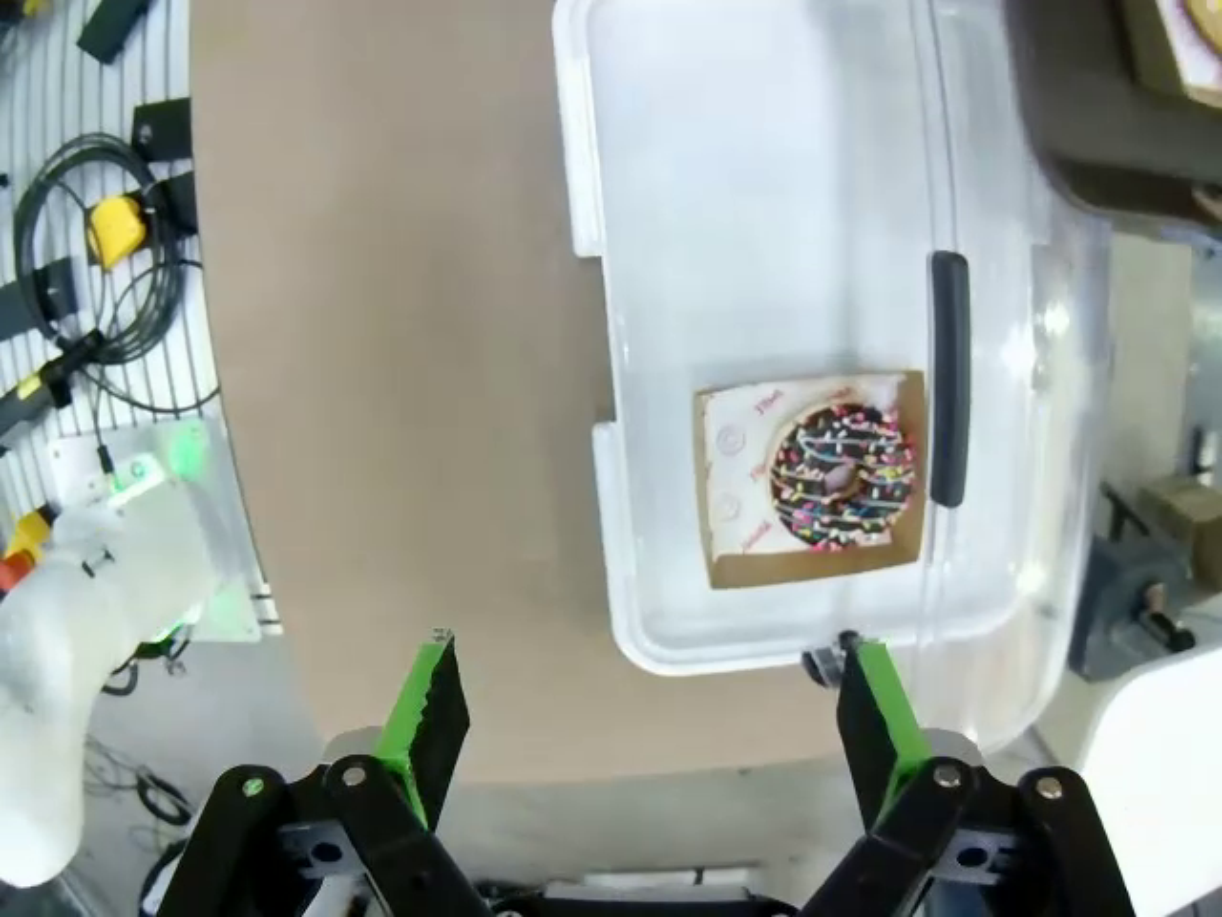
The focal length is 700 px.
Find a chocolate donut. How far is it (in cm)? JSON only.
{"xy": [842, 472], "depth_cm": 40.9}
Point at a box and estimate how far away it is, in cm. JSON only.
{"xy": [745, 421], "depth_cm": 41.7}
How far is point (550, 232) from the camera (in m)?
0.400
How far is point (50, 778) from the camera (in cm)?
33.1
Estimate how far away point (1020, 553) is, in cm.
45.0
